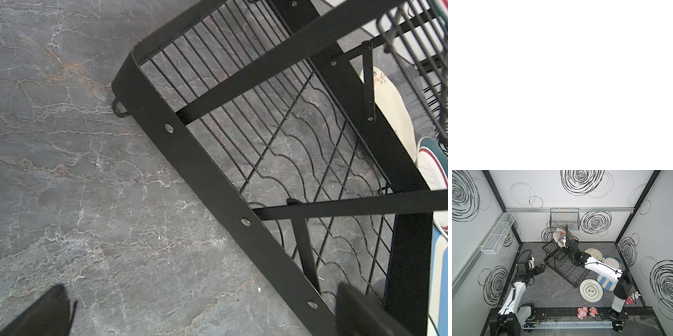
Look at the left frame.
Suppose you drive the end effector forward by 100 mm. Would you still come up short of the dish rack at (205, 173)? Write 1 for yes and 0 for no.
1
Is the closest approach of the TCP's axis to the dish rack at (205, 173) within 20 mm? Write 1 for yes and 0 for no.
0
